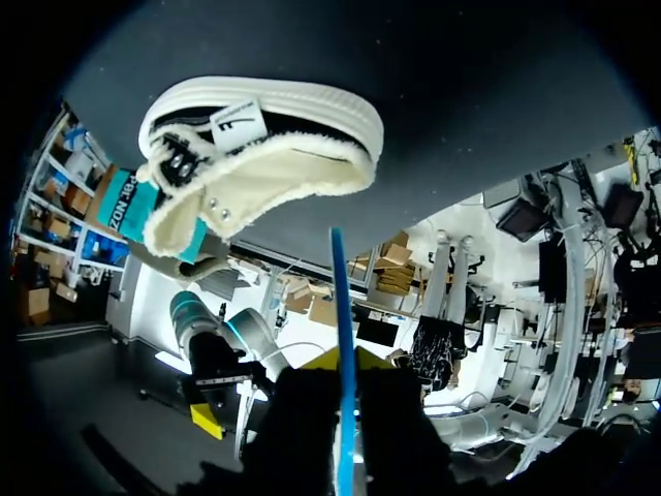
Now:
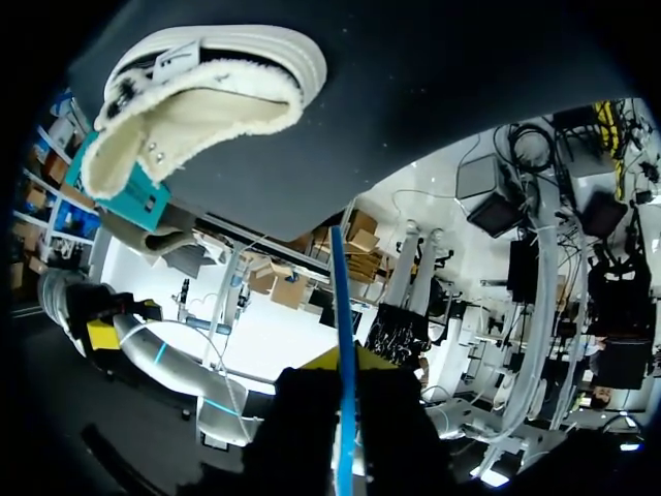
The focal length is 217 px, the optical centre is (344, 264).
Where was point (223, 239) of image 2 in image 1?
[259, 263]
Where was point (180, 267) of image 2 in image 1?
[214, 290]
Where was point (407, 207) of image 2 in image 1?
[436, 217]
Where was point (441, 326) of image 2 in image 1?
[477, 332]
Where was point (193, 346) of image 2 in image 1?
hidden
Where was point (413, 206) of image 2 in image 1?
[442, 216]
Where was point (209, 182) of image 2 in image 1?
hidden
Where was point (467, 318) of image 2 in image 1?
[501, 322]
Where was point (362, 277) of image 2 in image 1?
[396, 290]
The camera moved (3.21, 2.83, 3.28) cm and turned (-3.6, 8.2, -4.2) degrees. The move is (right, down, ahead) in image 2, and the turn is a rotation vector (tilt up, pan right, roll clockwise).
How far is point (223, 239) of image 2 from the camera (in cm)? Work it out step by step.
In image 1: (259, 263)
Lens distortion: too large to triangulate
Depth by eye ~ 126.7 cm
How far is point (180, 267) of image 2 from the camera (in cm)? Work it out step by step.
In image 1: (214, 290)
Lens distortion: too large to triangulate
Depth by eye ~ 249.8 cm
